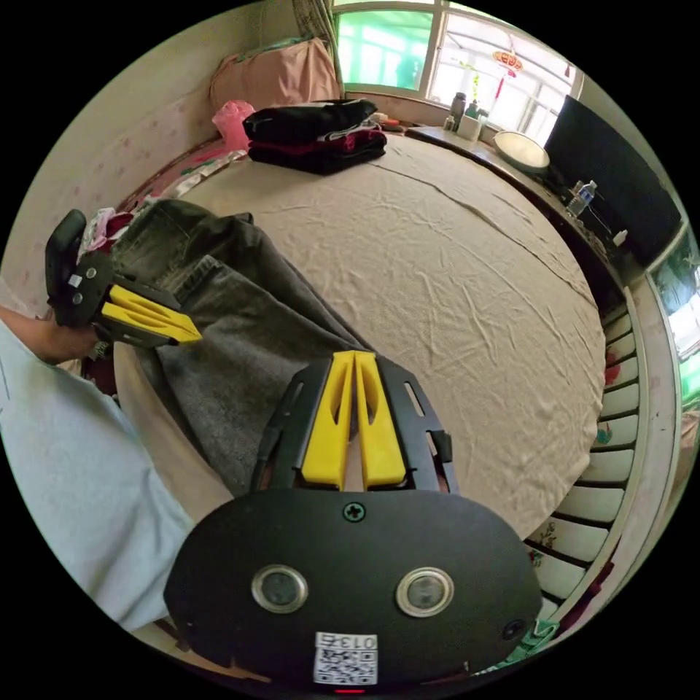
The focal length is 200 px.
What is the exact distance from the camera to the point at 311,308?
230 millimetres

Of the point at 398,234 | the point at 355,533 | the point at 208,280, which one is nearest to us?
the point at 355,533

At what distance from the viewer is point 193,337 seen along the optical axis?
20.0 cm

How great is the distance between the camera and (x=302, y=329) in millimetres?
220

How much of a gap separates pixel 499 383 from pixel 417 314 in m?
0.147

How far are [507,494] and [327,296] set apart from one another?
35.9 centimetres

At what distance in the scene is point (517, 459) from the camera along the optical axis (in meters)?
0.198

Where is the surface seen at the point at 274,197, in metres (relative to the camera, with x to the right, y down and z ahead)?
(-0.158, -0.325, 0.329)

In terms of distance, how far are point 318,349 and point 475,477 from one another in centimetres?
24.1

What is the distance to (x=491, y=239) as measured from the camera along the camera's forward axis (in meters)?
0.320

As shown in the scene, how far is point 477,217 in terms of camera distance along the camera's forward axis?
0.341 metres

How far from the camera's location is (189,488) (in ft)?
0.570

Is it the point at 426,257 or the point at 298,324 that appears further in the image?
the point at 426,257

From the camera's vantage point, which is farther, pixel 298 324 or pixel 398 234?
pixel 398 234

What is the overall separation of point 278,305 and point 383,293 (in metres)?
0.136

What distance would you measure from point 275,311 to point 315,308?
0.048 m

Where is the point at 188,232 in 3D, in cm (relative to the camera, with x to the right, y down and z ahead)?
(-29.5, -22.3, 25.9)

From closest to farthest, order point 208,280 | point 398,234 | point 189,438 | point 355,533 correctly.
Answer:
point 355,533 < point 189,438 < point 208,280 < point 398,234

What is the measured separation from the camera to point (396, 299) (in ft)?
0.853

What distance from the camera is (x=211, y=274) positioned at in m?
0.237

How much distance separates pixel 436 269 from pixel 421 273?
3.1 cm

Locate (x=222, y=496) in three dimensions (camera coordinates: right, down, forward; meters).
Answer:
(-0.150, 0.162, 0.176)

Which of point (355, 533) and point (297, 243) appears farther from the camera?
point (297, 243)
